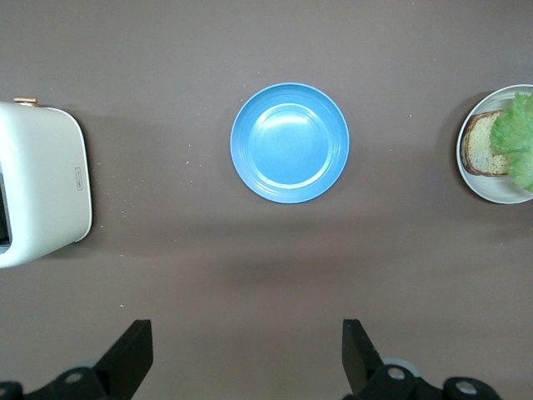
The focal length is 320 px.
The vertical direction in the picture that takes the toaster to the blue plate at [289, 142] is up.
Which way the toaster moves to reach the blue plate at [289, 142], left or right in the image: right.
